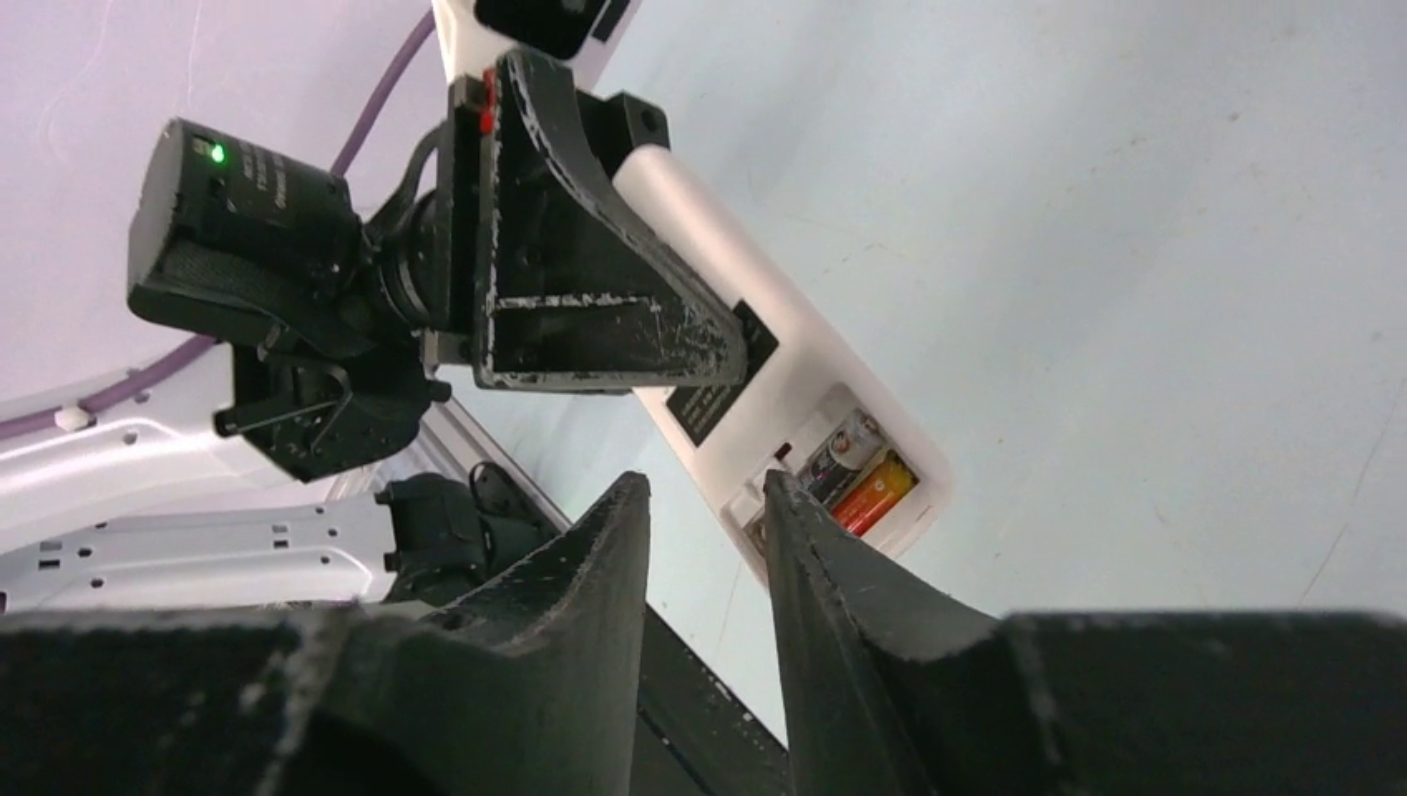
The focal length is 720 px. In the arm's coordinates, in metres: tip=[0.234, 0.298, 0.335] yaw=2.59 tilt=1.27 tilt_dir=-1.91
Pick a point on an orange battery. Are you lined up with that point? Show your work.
Orange battery: at (891, 481)
Where the gripper would land if lowered straight down: (1026, 579)
Offset right in the image ≈ 0.030 m, after correcting for the viewing angle (in raw pixels, the point is left of the landing spot)
Offset up in the image ≈ 0.002 m
Image right, in the arm's axes = (cos(yaw), sin(yaw)) = (cos(2.59), sin(2.59)) = (-0.852, 0.524)
Image up, in the arm's axes = (-sin(yaw), cos(yaw)) = (-0.524, -0.852)
Move = offset right × image right + offset up × image up = 0.030 × (-0.852, 0.524) + 0.002 × (-0.524, -0.852) = (-0.027, 0.014) m
Goal = tip + move = (0.234, 0.298) + (-0.027, 0.014) = (0.207, 0.312) m
Distance to move = √((-0.027)² + 0.014²) = 0.030 m
Lined up (within 0.02 m)? 0.030 ≥ 0.02, so no
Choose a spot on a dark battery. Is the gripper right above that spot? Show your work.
Dark battery: at (856, 440)
Where the gripper would land if lowered straight down: (1026, 579)
Offset right in the image ≈ 0.025 m, after correcting for the viewing angle (in raw pixels, the point is left of the landing spot)
Offset up in the image ≈ 0.012 m
Image right, in the arm's axes = (cos(yaw), sin(yaw)) = (cos(2.59), sin(2.59)) = (-0.852, 0.524)
Image up, in the arm's axes = (-sin(yaw), cos(yaw)) = (-0.524, -0.852)
Move = offset right × image right + offset up × image up = 0.025 × (-0.852, 0.524) + 0.012 × (-0.524, -0.852) = (-0.028, 0.003) m
Goal = tip + move = (0.234, 0.298) + (-0.028, 0.003) = (0.206, 0.301) m
Distance to move = √((-0.028)² + 0.003²) = 0.028 m
Lined up (within 0.02 m)? 0.028 ≥ 0.02, so no
